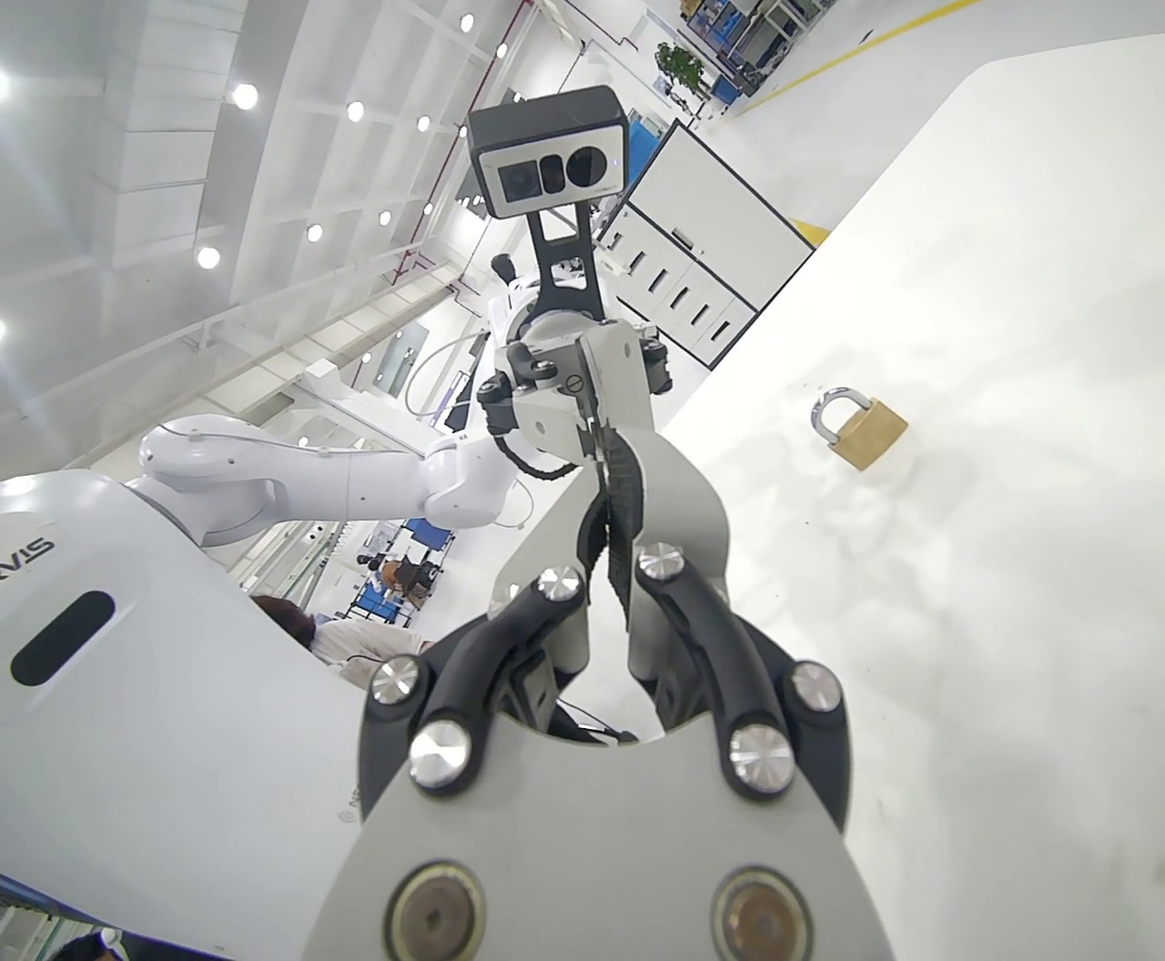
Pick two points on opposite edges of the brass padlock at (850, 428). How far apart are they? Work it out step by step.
True span: about 4.5 cm
Edge pixels: (832, 451), (874, 399)
Span in the image = sqrt((874 - 832)^2 + (451 - 399)^2) = 67 px
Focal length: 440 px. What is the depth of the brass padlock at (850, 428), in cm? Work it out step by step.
Depth = focal length * true span / span in the image = 440 * 4.5 / 67 = 29.6 cm
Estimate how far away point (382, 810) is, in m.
0.052
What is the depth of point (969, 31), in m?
1.795
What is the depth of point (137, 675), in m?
0.262
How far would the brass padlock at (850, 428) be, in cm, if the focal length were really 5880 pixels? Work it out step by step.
Depth = focal length * true span / span in the image = 5880 * 4.5 / 67 = 394.9 cm
